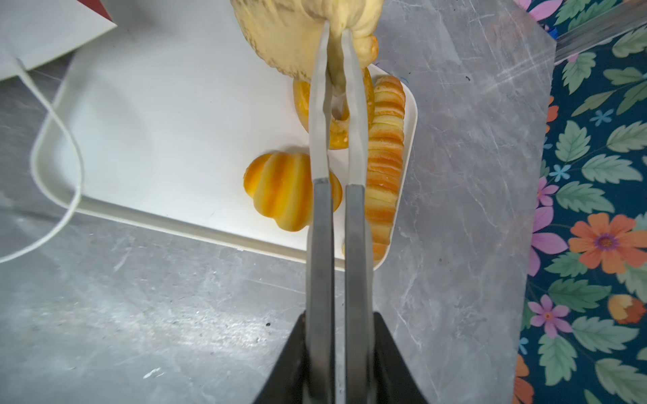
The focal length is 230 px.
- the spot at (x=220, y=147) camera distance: 21.0cm
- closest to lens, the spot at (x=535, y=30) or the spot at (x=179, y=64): The spot at (x=179, y=64)
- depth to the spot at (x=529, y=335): 41.1cm
